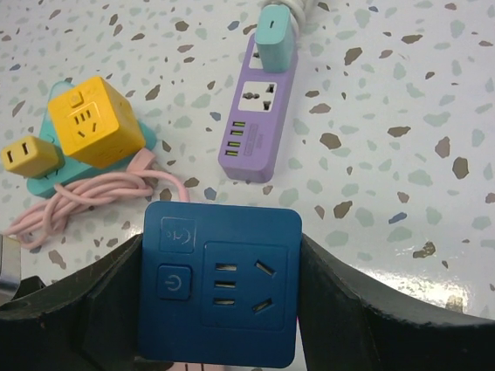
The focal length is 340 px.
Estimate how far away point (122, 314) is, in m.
0.110
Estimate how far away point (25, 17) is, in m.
0.539
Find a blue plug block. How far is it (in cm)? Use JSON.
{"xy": [220, 280], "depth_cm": 12.3}
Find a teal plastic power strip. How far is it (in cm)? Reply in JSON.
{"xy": [74, 171], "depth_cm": 37.0}
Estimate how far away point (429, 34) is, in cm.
34.3
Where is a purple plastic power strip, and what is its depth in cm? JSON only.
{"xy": [247, 156], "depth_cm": 32.0}
